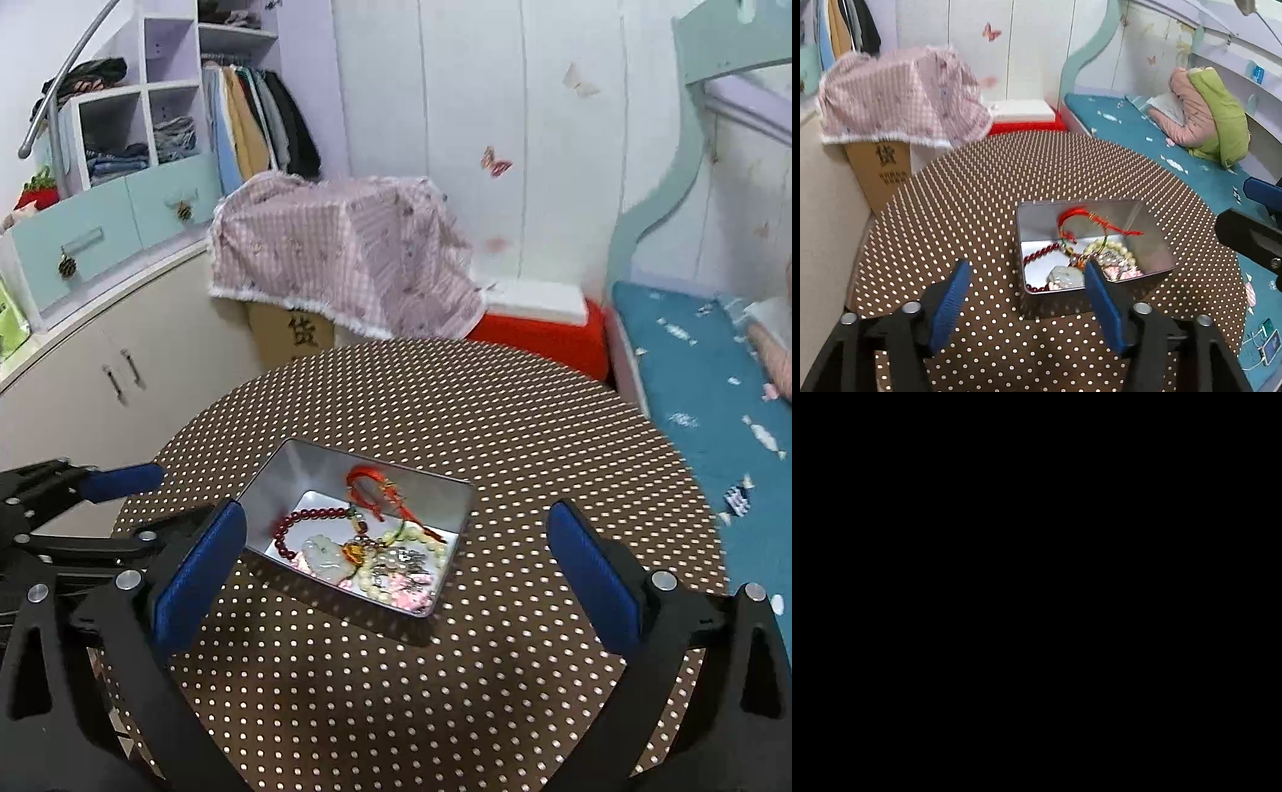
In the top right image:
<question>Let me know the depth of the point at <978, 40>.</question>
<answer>116.9 cm.</answer>
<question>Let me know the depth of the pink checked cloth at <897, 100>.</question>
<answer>68.1 cm.</answer>
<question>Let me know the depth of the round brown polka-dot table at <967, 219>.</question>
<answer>28.5 cm.</answer>
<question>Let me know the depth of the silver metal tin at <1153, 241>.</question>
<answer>21.9 cm.</answer>
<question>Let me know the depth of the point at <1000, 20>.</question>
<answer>110.1 cm.</answer>
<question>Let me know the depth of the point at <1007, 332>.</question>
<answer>18.5 cm.</answer>
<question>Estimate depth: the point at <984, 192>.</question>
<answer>32.3 cm.</answer>
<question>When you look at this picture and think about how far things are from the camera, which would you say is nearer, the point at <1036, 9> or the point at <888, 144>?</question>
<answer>The point at <888, 144>.</answer>
